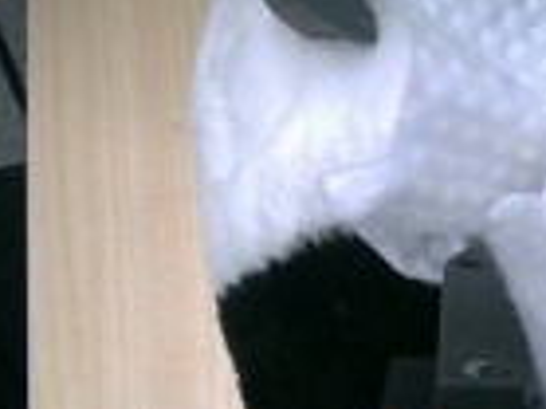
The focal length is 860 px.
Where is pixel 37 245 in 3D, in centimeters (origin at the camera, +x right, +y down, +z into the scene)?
(-6.8, 1.3, 27.6)

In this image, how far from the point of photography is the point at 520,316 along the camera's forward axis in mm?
86

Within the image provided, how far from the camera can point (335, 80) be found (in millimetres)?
132

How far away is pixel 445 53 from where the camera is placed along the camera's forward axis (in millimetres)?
123

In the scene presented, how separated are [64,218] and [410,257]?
182 mm

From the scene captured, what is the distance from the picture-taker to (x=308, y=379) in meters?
0.129

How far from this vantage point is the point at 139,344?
252 mm

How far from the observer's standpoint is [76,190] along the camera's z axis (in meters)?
0.281

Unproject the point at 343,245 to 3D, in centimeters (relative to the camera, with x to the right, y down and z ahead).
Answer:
(1.0, 0.6, 11.8)

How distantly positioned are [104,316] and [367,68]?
0.153 metres

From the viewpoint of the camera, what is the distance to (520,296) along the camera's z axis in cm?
8.7

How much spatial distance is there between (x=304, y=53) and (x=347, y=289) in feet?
0.114

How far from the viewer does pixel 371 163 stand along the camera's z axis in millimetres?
114

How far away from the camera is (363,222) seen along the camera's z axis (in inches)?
4.41

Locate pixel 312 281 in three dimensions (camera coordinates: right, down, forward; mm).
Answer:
(6, 11, 122)
